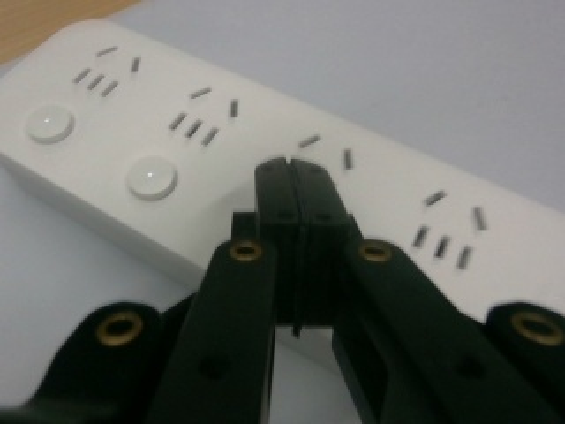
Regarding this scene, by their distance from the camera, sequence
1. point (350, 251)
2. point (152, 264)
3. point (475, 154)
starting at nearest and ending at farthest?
point (350, 251) → point (152, 264) → point (475, 154)

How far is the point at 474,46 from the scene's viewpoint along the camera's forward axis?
199 mm

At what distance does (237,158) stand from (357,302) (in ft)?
0.22

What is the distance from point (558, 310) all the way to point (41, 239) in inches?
6.58

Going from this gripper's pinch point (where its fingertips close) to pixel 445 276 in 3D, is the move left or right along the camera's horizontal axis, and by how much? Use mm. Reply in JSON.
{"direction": "right", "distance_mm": 41}

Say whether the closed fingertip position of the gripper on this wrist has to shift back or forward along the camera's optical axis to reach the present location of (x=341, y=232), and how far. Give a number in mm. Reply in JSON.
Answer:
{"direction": "back", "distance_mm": 31}

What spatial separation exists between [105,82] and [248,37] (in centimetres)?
8.7

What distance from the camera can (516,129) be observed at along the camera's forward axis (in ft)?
0.57

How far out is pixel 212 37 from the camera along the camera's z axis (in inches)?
7.60

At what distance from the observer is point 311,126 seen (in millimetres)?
129

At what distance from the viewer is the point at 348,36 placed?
19.8cm

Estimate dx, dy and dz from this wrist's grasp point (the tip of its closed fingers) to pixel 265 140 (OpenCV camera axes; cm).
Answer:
(-0.9, -2.5, 1.3)

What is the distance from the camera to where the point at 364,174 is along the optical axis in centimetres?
12.1

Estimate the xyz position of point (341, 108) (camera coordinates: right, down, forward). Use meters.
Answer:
(0.026, -0.047, 0.175)

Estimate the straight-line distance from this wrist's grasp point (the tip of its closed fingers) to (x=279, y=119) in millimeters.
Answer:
38

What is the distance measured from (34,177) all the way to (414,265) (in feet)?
0.39

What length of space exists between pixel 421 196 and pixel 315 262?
0.171 feet

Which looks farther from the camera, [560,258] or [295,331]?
[560,258]

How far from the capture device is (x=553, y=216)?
117 mm

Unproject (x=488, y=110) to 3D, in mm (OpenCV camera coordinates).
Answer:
(93, -46, 179)

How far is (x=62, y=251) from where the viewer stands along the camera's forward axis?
0.14 m

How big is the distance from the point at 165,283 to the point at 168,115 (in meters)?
0.06

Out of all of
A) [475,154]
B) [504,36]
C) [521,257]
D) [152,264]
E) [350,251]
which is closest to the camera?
[350,251]

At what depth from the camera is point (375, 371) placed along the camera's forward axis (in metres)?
0.07

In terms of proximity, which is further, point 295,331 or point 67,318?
point 67,318

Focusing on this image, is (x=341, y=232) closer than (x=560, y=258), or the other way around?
(x=341, y=232)

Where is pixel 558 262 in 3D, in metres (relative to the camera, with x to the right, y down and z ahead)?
(0.077, 0.014, 0.110)
